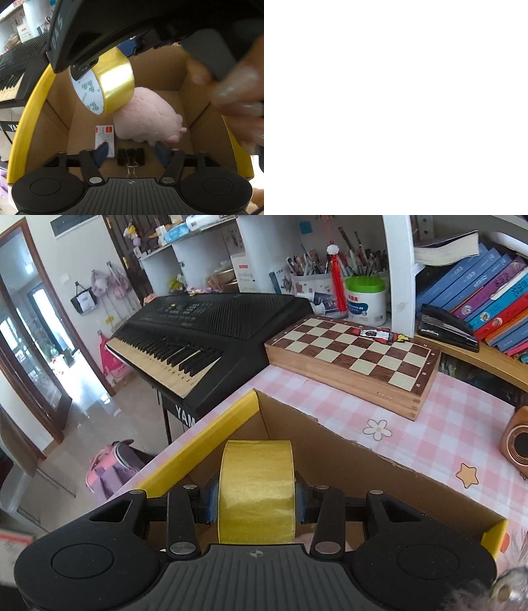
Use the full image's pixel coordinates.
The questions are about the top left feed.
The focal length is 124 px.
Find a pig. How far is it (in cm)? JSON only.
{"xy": [147, 115], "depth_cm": 15.3}
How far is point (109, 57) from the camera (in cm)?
11.5
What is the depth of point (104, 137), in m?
0.191
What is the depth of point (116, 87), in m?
0.120
